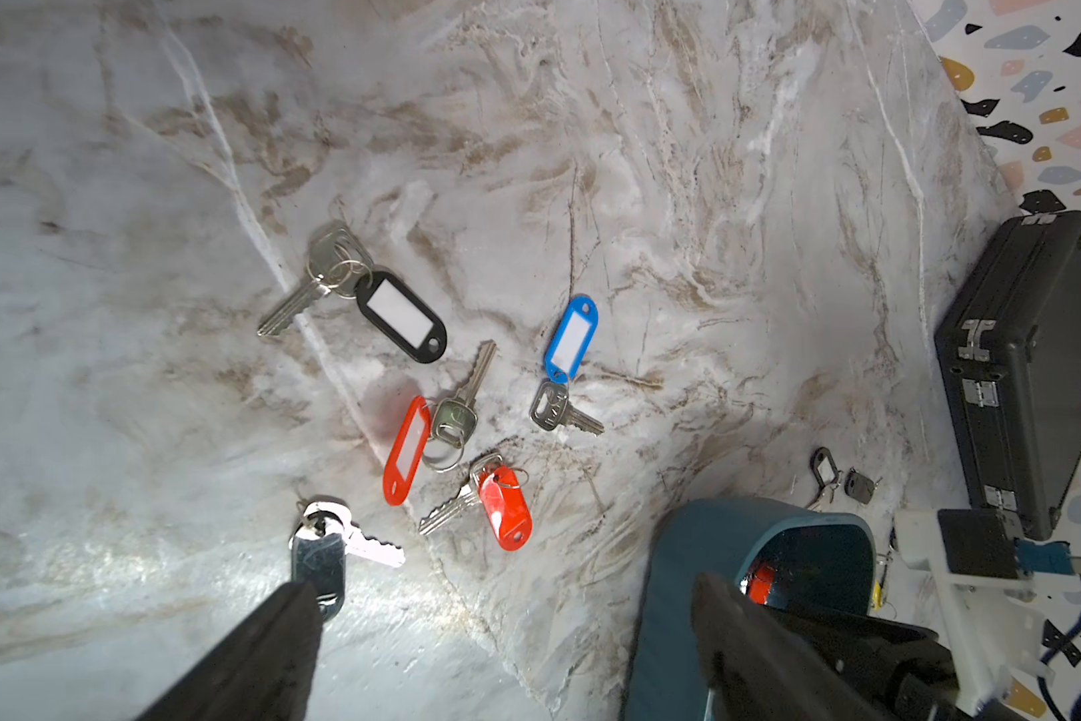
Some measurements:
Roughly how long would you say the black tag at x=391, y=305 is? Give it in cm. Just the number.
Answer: 4.8
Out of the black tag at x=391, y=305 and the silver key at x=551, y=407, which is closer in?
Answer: black tag
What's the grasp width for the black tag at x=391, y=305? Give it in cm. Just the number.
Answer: 2.1
